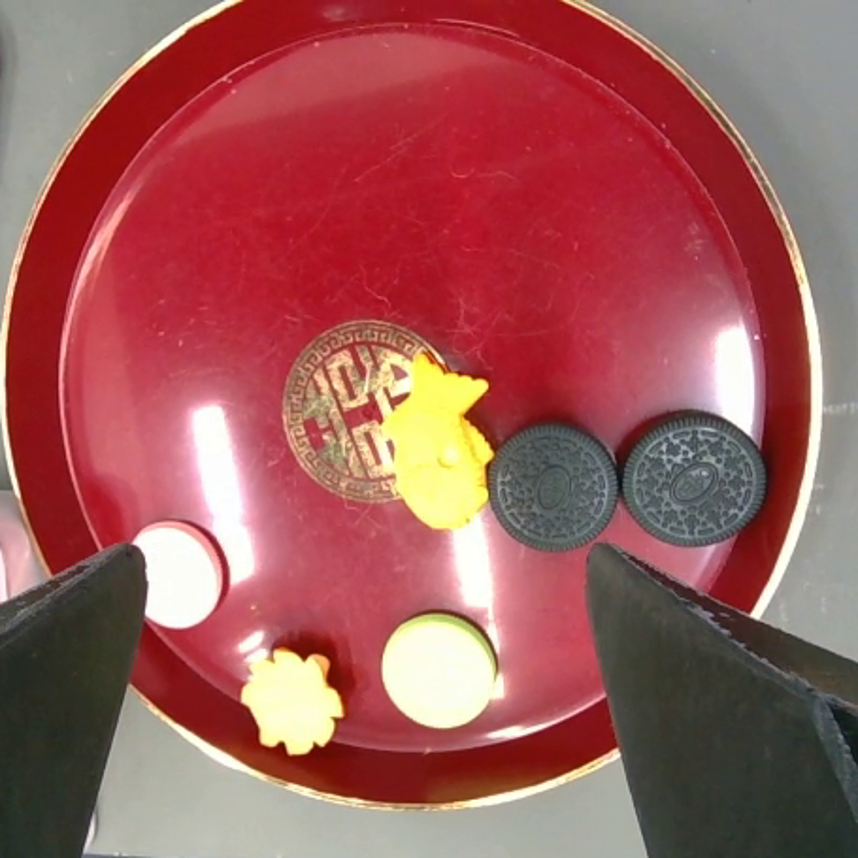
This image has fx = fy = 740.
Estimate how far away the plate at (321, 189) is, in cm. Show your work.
Physical size ≈ 30.0 cm
Opposite edges: (4, 403), (819, 403)
Size in pixels = 819 - 4 = 815 px
Distance = focal length × physical size / size in pixels = 740 × 30.0 / 815 = 27.2 cm
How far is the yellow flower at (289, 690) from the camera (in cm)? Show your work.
Physical size ≈ 4.0 cm
Opposite edges: (273, 655), (314, 746)
Size in pixels = √((314 - 273)² + (746 - 655)²) = 100 px
Distance = focal length × physical size / size in pixels = 740 × 4.0 / 100 = 29.6 cm
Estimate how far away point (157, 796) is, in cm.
34.3
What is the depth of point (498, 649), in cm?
28.4
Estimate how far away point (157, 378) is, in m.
0.307
